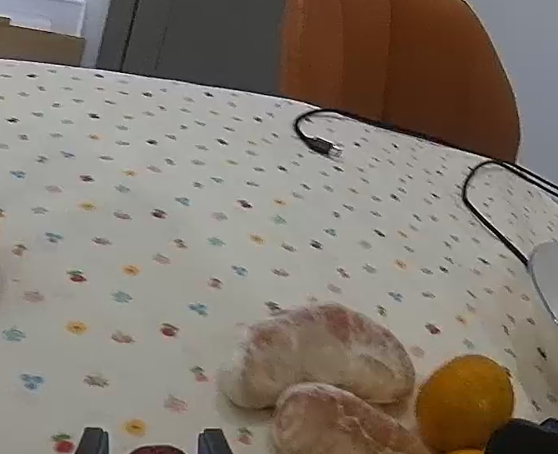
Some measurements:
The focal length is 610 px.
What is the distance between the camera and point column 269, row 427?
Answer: The camera is 21.3 cm from point column 269, row 427.
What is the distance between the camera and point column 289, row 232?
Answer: The camera is 34.2 cm from point column 289, row 232.
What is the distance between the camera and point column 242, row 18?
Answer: The camera is 168.0 cm from point column 242, row 18.
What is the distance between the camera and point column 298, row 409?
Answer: The camera is 20.7 cm from point column 298, row 409.
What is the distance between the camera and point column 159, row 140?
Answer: The camera is 38.9 cm from point column 159, row 140.
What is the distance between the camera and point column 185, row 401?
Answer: The camera is 20.9 cm from point column 185, row 401.
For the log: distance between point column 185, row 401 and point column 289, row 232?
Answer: About 15.0 cm apart.
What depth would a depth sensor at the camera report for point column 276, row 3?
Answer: That's 168.5 cm.
